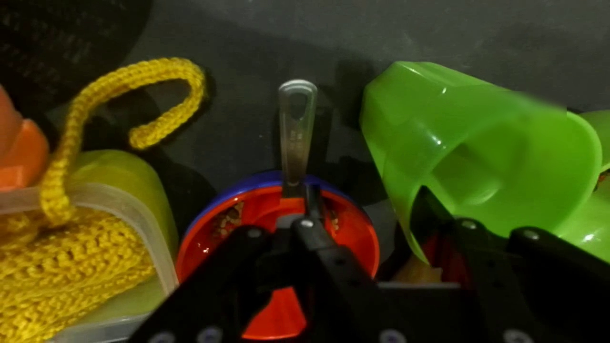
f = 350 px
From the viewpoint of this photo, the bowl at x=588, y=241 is 31 cm away.
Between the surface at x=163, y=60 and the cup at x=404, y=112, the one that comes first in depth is the cup at x=404, y=112.
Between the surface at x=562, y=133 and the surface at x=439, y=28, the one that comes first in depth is the surface at x=562, y=133.
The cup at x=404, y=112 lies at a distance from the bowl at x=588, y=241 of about 26 cm.
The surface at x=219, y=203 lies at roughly 21 cm from the camera.
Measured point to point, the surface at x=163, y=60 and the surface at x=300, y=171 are 10 cm apart.
